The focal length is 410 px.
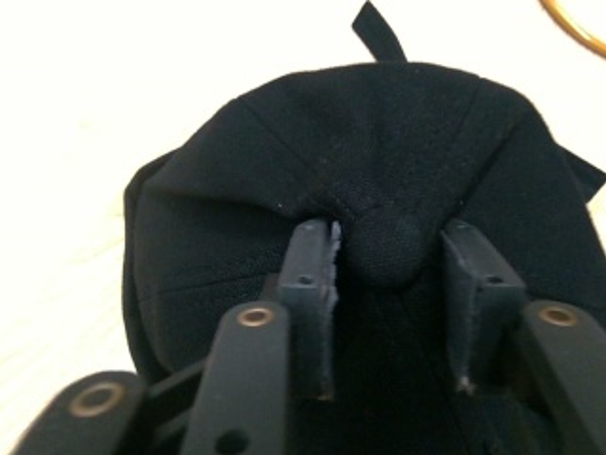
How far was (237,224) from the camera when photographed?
0.126 metres

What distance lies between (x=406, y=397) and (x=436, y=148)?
0.067 m

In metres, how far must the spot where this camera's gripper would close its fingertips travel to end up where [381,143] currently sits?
0.033

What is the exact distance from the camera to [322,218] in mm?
112

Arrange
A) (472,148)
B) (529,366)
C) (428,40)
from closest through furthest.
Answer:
(529,366)
(472,148)
(428,40)

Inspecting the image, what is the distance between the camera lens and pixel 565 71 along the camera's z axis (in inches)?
8.05

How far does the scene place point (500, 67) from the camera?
20.9cm

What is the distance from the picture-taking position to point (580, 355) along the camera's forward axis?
0.057 m

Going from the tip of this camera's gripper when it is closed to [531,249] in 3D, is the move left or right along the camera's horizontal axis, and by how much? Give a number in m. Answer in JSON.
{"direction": "right", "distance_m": 0.044}

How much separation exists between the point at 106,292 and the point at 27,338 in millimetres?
42

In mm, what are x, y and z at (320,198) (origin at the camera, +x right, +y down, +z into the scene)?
(5, -8, 112)

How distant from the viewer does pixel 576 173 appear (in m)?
0.188

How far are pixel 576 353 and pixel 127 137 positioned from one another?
0.224 meters

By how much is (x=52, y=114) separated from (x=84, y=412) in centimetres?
22.3

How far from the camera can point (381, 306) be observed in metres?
0.097

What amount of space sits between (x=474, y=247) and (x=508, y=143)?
56 mm

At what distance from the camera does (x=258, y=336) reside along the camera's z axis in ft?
0.221

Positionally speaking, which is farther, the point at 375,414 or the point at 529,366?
the point at 375,414

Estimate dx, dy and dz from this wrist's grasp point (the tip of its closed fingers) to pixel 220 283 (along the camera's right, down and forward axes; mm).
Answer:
(-43, 8, 4)

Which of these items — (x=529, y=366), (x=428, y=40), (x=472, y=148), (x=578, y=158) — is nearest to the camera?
(x=529, y=366)

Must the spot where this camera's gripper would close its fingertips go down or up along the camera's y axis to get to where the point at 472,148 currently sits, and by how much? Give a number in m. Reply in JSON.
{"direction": "up", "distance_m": 0.030}

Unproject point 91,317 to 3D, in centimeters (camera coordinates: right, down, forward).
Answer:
(-9.9, 4.3, 20.4)

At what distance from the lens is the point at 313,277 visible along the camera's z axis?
79mm

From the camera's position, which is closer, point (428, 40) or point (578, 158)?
point (578, 158)

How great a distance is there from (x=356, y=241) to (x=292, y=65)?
155 mm

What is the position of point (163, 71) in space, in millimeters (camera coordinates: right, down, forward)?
(-76, -86, 233)

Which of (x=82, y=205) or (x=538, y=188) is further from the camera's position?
(x=82, y=205)
